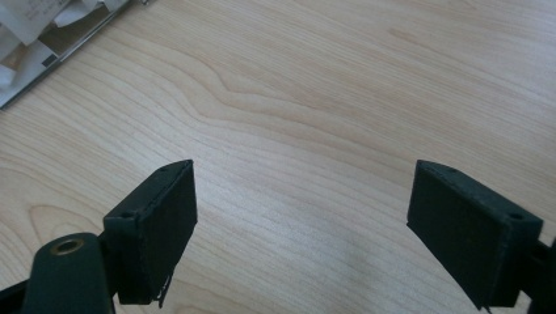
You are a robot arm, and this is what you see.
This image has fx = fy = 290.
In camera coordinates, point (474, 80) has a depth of 186mm.
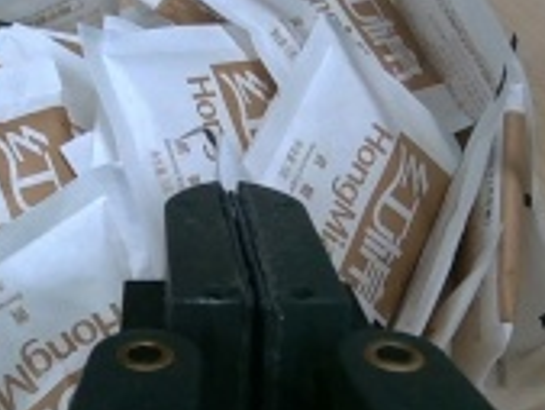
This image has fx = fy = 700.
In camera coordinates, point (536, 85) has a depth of 239mm.
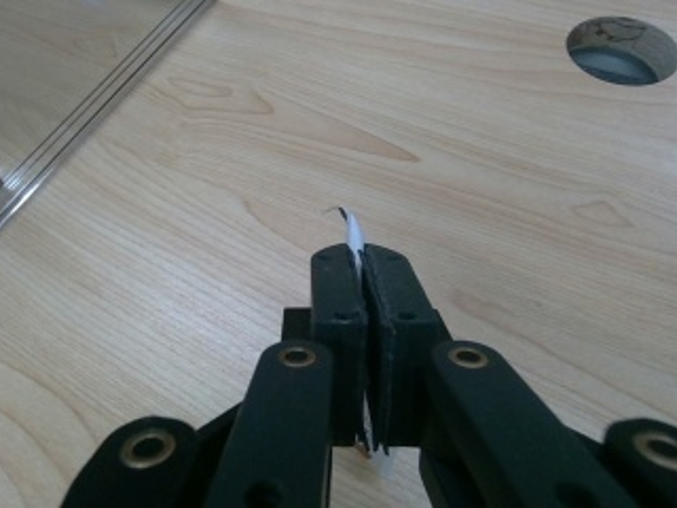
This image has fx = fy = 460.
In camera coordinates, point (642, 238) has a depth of 175mm.
